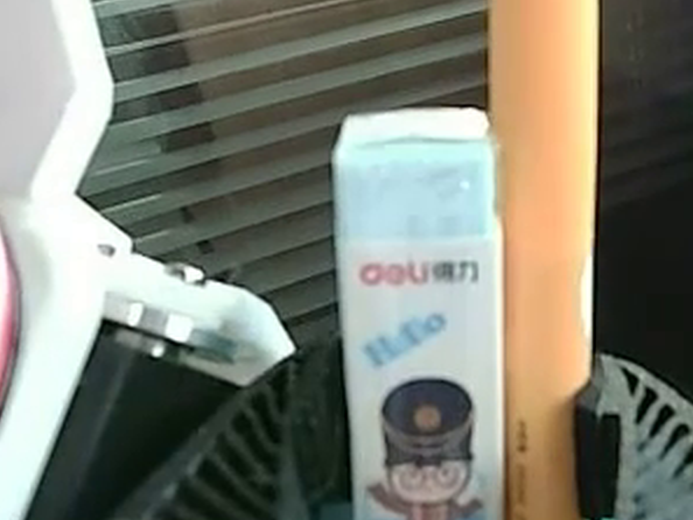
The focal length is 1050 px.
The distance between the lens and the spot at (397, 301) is 118 millimeters.
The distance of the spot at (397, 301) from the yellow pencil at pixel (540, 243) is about 18 millimeters.
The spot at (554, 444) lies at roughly 124 millimeters from the camera.
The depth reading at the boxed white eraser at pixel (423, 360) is 120 millimeters.
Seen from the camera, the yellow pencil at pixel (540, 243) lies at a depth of 120 millimeters.
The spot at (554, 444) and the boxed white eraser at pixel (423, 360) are 20 millimeters apart.
